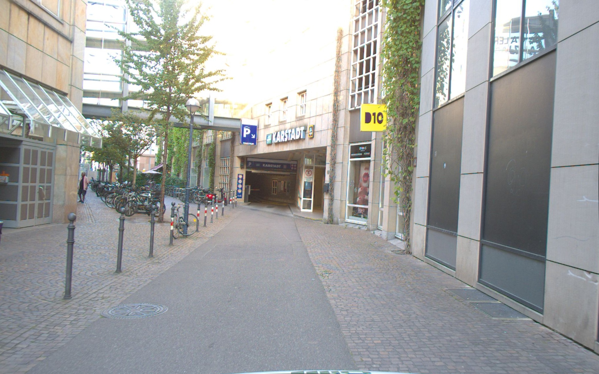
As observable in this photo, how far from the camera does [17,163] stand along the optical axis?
1373 centimetres

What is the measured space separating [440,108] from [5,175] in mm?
11510

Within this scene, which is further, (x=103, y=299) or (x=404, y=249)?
(x=404, y=249)

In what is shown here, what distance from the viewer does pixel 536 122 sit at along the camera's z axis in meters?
6.34

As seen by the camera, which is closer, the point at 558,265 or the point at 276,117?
the point at 558,265

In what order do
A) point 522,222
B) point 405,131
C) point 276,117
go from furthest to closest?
point 276,117 > point 405,131 > point 522,222

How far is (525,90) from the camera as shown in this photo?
22.0ft

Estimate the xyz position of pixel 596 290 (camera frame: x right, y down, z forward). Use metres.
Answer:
(2.83, 0.99, 4.89)

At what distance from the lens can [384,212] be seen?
723 inches

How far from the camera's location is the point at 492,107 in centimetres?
761

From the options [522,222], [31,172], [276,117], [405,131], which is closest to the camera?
[522,222]

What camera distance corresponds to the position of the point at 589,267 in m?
5.01

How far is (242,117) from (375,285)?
25746 mm

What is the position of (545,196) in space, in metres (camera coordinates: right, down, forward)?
(2.84, 0.14, 5.93)

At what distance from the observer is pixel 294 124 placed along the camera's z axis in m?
26.0

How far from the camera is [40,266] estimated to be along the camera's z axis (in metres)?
8.72

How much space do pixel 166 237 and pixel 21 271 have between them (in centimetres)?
623

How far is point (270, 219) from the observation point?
23.1 metres

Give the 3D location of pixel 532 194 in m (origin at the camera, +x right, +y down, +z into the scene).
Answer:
(2.89, 0.12, 6.41)

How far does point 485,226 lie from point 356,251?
183 inches

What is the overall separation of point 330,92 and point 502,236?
16.2m

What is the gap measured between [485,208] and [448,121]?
250 centimetres

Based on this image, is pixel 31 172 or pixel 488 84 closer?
pixel 488 84
